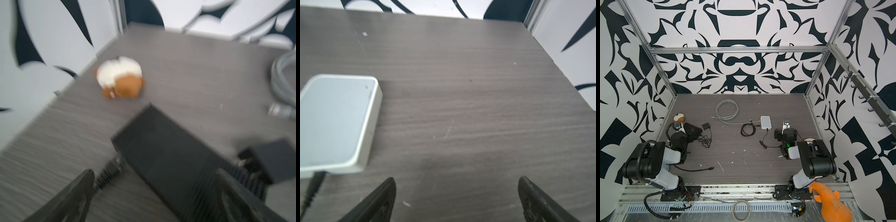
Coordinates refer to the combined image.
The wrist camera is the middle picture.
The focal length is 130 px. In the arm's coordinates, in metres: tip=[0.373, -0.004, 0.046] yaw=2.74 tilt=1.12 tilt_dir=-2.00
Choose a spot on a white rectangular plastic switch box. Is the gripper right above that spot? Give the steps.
White rectangular plastic switch box: at (330, 121)
Spot straight below the gripper: (454, 189)
Offset right in the picture: about -0.125 m
Offset up in the picture: about 0.052 m
Picture right, in the arm's axes = (cos(yaw), sin(yaw)) = (cos(2.74), sin(2.74)) = (-0.920, 0.391)
Picture up, in the arm's axes = (-sin(yaw), cos(yaw)) = (-0.391, -0.920)
Move = offset right * picture right + offset up * picture up = -0.125 * (-0.920, 0.391) + 0.052 * (-0.391, -0.920) = (0.095, -0.097) m
Target = tip + move = (0.373, -0.004) + (0.095, -0.097) = (0.468, -0.101) m
Length of the move = sqrt(0.095^2 + (-0.097)^2) = 0.136 m
Lined up (within 0.02 m)? 0.136 >= 0.02, so no
